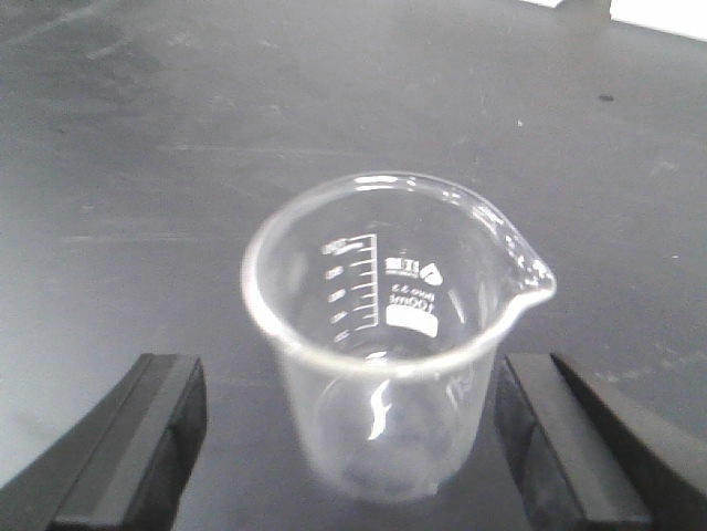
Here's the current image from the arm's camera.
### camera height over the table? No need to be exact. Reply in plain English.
The camera is 17 cm above the table.

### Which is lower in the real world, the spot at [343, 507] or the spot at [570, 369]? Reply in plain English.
Of the spot at [343, 507] and the spot at [570, 369], the spot at [343, 507] is lower.

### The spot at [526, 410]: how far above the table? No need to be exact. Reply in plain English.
Measured up from the table, the spot at [526, 410] is at 8 cm.

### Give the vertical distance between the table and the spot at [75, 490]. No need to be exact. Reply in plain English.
The spot at [75, 490] is 10 cm above the table.

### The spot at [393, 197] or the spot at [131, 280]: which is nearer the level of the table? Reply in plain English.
The one that's lower is the spot at [131, 280].

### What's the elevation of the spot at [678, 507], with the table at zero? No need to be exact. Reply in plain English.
Relative to the table, the height of the spot at [678, 507] is 10 cm.

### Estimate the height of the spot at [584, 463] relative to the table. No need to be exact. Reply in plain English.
Measured up from the table, the spot at [584, 463] is at 9 cm.

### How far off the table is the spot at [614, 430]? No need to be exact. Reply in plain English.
Relative to the table, the height of the spot at [614, 430] is 9 cm.

